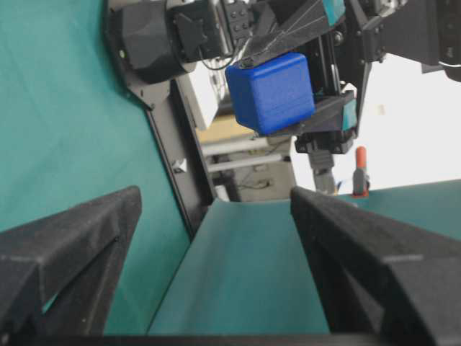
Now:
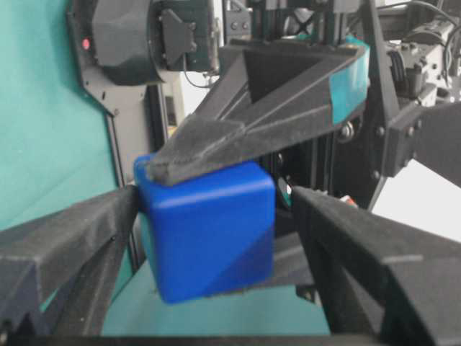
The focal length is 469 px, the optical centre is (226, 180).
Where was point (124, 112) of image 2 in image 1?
[159, 105]
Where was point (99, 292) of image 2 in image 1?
on the gripper
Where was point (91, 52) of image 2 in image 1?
[126, 59]
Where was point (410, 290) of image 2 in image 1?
on the gripper
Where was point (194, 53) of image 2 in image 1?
[206, 44]
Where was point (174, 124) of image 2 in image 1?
[194, 118]
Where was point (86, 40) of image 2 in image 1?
[121, 51]
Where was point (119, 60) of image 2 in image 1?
[149, 61]
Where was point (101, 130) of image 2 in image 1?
[144, 123]
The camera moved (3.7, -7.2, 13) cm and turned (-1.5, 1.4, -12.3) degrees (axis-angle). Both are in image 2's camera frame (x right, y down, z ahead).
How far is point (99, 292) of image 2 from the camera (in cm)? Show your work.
In image 1: it moves with the camera, so can't triangulate
Depth ≈ 12.3 cm
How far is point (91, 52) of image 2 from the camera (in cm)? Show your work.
In image 1: (126, 59)
Lens distortion: small
With the camera's turn undone = (126, 59) rotated by (1.5, -1.4, 12.3) degrees = (143, 25)
Disparity in x = 143 - 91 = 52 px
Pixels from centre = 143 - 226 = -83 px
Depth = (focal length × move right - pixels from centre × move ahead) / disparity = (469 × 3.7 - (-83) × 13) / 52 = (1735.3 - (-1079)) / 52 = 2814.3 / 52 = 54.1 cm
